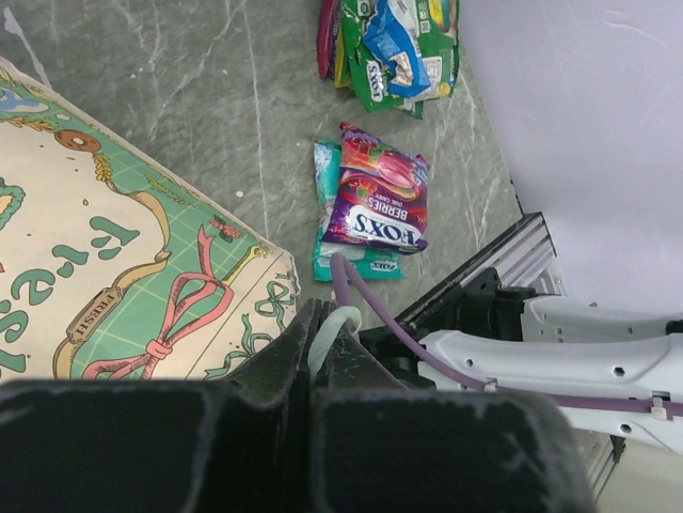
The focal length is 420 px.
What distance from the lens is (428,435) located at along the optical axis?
1.26 inches

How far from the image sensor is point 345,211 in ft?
1.450

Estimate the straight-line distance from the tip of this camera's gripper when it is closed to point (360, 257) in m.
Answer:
0.341

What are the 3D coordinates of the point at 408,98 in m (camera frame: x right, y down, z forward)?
(0.079, -0.186, 0.482)

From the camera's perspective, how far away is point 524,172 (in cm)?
76.6

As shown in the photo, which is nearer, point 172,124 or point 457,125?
point 172,124

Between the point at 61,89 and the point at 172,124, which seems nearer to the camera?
the point at 61,89

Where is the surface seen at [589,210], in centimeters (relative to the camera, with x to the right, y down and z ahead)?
(43.1, -8.5, 71.5)

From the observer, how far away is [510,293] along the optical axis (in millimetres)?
527

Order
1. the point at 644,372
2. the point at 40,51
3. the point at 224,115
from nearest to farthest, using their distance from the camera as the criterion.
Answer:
the point at 644,372 → the point at 40,51 → the point at 224,115

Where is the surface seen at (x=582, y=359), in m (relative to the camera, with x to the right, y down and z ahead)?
(0.154, 0.064, 0.263)

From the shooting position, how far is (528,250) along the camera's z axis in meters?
0.746

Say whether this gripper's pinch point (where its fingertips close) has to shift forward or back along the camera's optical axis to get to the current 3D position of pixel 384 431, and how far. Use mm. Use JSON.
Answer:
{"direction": "back", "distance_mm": 117}

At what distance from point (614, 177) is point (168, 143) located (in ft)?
2.172

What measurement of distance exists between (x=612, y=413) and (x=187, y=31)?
48.8 centimetres

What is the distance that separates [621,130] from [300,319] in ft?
2.299

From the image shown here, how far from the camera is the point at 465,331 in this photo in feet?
1.933

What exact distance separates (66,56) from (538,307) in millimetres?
528

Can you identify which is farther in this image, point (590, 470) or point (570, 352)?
point (590, 470)

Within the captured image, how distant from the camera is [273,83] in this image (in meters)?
0.475

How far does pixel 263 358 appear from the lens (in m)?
0.093

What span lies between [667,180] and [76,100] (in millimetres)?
763

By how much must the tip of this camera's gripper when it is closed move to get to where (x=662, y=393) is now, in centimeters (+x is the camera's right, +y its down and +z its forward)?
(18.2, 5.8, 8.6)

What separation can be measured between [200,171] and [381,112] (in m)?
0.271

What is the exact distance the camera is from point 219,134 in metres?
0.434

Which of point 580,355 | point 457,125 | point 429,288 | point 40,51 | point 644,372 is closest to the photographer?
point 644,372

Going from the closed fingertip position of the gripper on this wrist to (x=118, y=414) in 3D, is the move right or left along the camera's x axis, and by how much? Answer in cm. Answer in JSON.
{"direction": "left", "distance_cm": 1.9}
